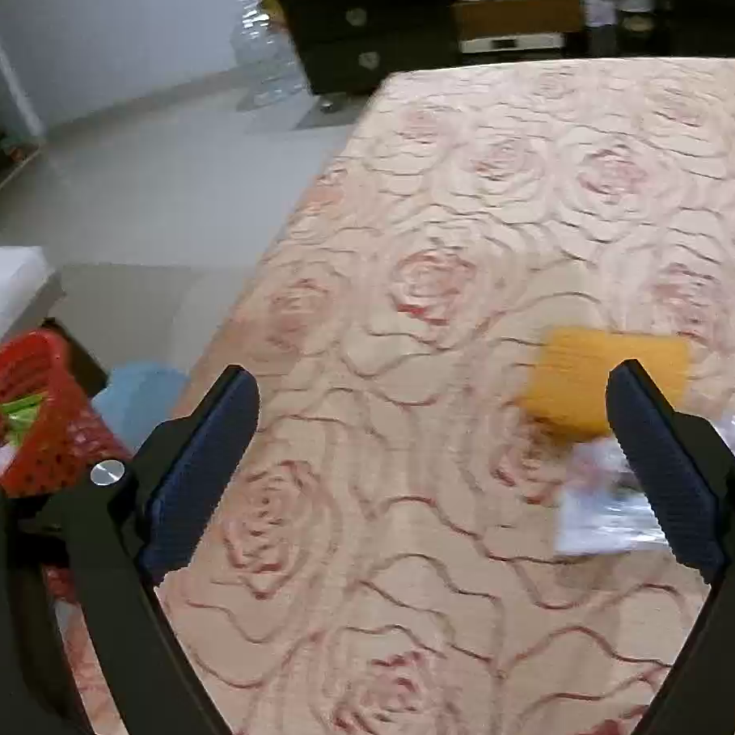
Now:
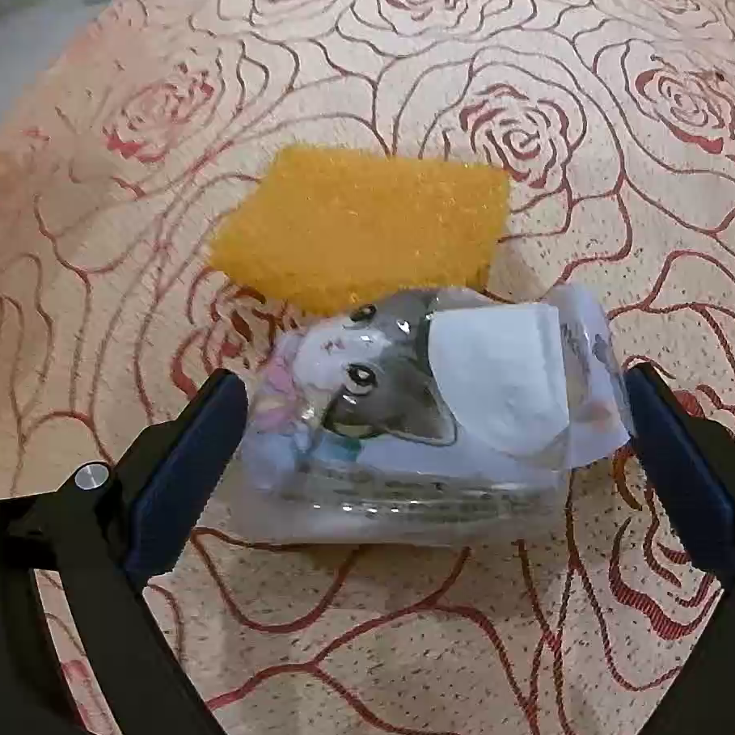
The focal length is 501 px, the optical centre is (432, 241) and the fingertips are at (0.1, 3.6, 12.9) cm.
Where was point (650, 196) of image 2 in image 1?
out of view
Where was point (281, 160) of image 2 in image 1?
[550, 331]
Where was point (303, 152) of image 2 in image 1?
[564, 327]
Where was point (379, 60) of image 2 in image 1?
[593, 244]
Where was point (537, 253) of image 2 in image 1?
[705, 388]
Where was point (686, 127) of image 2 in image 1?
out of view
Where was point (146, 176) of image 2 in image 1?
[439, 335]
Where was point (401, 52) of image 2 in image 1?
[607, 237]
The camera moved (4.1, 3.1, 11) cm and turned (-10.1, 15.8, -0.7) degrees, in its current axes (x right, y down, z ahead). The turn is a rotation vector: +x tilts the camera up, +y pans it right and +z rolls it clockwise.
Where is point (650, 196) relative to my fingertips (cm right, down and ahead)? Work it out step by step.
In image 1: out of view, so can't triangulate
Depth ~ 17.2 cm
Right of the camera ~ 8.1 cm
Down from the camera ~ -1.7 cm
From the fingertips = (right, down, depth) - fingertips = (8.1, -1.7, 17.2) - (0.1, 3.6, 12.9) = (8.0, -5.3, 4.3) cm
Between the fingers? no
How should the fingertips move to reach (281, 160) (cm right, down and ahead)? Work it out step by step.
In image 1: (550, 331)
Lens distortion: too large to triangulate
Depth ~ 15.7 cm
Right of the camera ~ -4.9 cm
Down from the camera ~ -2.7 cm
From the fingertips = (right, down, depth) - fingertips = (-4.9, -2.7, 15.7) - (0.1, 3.6, 12.9) = (-5.0, -6.3, 2.8) cm
Between the fingers? no
